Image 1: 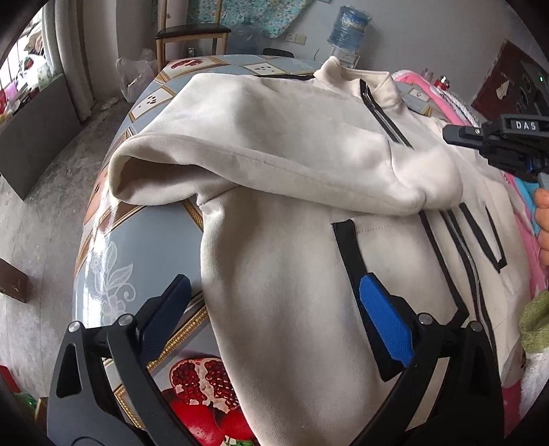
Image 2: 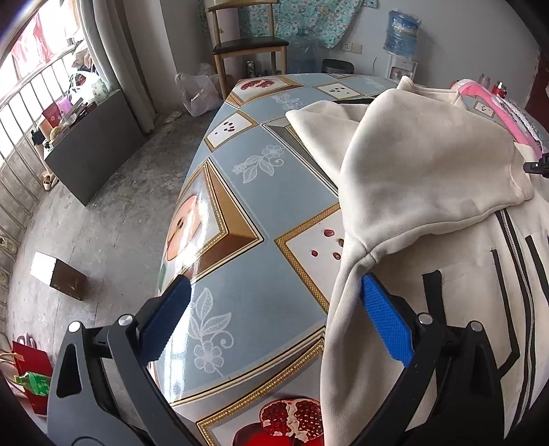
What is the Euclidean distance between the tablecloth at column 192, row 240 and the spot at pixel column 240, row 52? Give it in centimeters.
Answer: 110.8
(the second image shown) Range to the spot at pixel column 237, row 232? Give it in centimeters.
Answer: 16.3
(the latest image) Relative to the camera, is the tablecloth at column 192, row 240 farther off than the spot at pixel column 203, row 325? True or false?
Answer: true
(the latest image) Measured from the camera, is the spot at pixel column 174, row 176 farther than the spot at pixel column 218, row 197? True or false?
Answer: true
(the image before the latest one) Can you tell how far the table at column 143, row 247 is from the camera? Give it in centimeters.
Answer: 11.9
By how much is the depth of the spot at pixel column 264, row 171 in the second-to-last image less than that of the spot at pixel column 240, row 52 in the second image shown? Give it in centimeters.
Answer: 70.9
